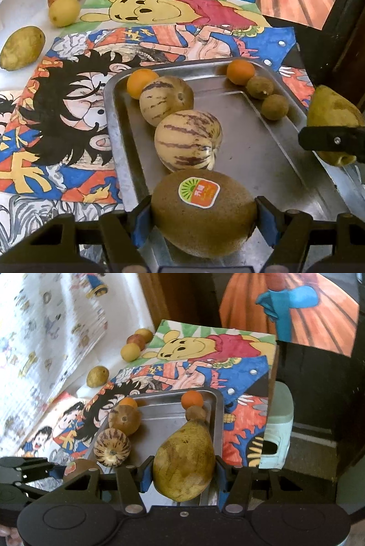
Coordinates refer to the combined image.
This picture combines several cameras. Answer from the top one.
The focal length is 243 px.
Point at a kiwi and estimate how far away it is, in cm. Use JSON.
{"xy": [203, 211], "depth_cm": 11.4}
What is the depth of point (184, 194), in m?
0.120
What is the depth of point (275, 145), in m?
0.231
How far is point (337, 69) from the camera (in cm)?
87.1
